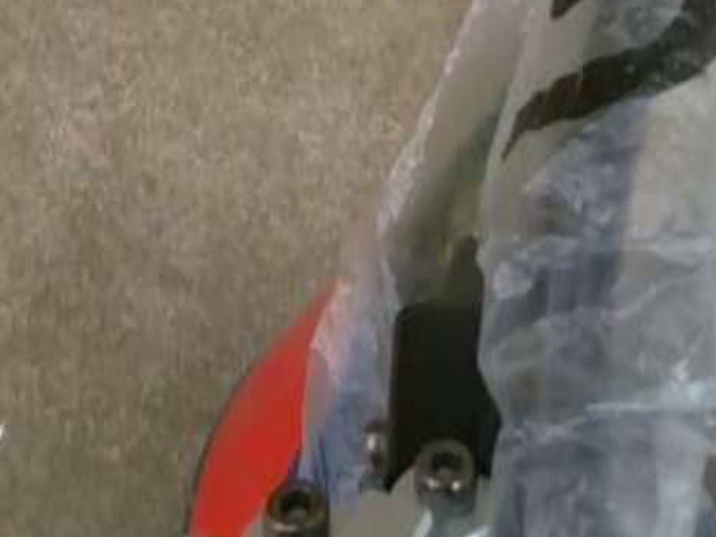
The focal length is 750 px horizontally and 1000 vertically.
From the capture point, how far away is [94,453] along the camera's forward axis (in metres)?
0.367

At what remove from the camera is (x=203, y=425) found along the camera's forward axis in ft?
1.265

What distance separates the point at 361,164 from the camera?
1.533 feet

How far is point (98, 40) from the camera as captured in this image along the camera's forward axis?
1.453ft

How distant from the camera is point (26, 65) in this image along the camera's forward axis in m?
0.425

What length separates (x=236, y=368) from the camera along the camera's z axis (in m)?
0.401

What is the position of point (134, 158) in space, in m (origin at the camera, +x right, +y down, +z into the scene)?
(-0.121, -0.045, 0.424)

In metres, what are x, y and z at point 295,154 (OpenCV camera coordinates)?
(-0.036, -0.052, 0.456)

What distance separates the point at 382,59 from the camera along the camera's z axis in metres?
0.500

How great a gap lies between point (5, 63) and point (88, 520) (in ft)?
0.633

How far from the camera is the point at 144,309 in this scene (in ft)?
1.305

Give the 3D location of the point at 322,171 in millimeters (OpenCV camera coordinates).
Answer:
(-20, -44, 457)

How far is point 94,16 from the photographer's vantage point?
44.7cm
